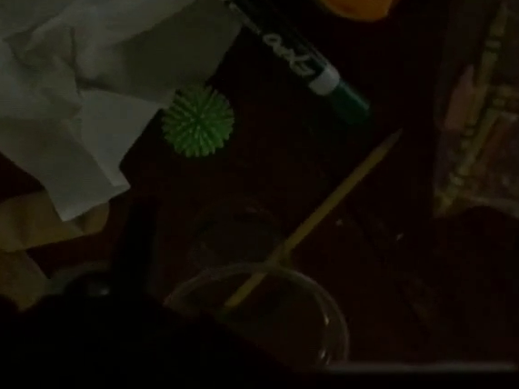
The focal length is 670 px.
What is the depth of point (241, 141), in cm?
38.3
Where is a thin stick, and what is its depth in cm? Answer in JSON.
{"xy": [385, 145], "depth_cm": 38.8}
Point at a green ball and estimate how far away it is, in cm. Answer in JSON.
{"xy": [200, 115], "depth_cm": 34.8}
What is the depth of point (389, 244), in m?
0.416
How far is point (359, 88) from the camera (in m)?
0.374
